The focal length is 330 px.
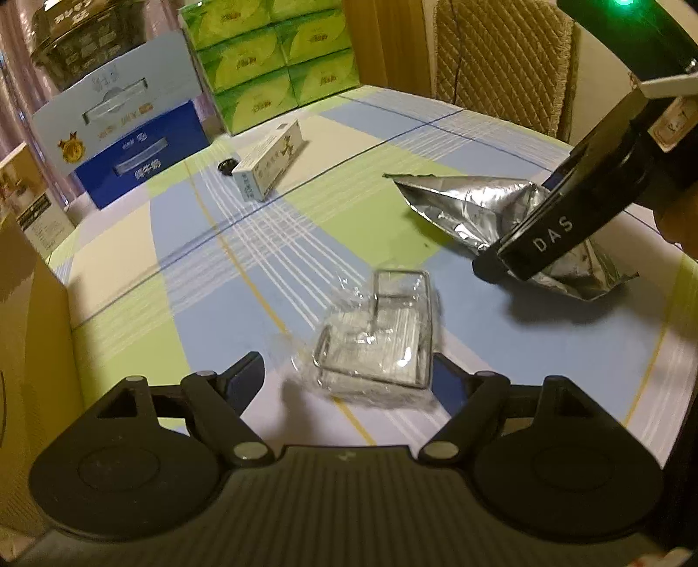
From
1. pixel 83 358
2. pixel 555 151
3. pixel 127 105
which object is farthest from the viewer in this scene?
pixel 127 105

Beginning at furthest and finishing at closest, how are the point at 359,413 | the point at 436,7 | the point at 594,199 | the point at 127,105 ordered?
the point at 436,7 → the point at 127,105 → the point at 359,413 → the point at 594,199

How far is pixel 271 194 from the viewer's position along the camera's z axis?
1.084 ft

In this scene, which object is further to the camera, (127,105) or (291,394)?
(127,105)

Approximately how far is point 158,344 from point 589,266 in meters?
0.299

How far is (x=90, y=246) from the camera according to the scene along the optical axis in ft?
1.152

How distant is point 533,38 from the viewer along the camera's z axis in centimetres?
51.7

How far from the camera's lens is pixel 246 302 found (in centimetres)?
23.2

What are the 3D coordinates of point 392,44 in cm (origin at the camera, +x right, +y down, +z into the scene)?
(13.7, -69.4, 77.7)

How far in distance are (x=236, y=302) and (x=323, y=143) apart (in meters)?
0.255

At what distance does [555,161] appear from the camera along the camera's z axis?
0.958 feet

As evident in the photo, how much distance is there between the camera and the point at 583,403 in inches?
2.66

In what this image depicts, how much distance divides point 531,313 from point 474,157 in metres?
0.207

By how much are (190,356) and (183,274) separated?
0.314 feet

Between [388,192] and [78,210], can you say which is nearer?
[388,192]

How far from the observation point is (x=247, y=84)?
1.453 ft

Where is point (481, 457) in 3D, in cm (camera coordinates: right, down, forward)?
(2.7, 3.6, 5.5)

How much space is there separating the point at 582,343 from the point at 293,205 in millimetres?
270

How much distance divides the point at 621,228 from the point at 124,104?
64.1cm

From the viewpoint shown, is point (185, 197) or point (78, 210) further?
point (78, 210)

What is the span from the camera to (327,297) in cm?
22.2

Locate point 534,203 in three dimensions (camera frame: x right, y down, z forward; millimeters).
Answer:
(124, -49, 185)

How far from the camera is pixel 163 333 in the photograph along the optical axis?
22.6 centimetres
